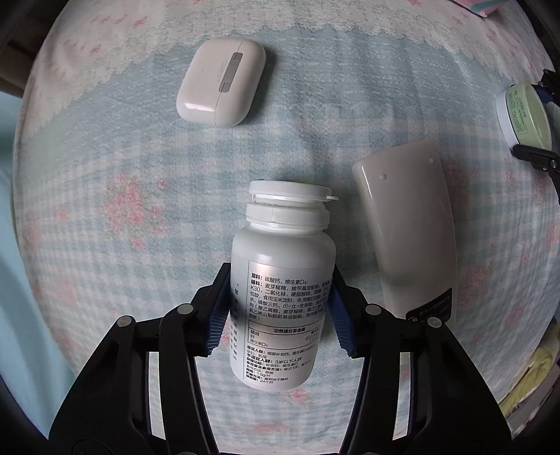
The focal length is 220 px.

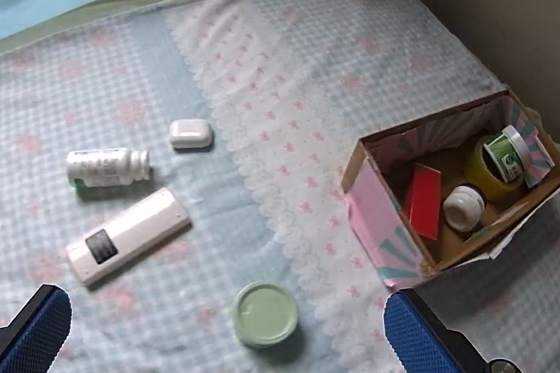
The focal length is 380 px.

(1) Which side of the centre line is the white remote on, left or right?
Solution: left
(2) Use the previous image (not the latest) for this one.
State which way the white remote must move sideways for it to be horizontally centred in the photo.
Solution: left
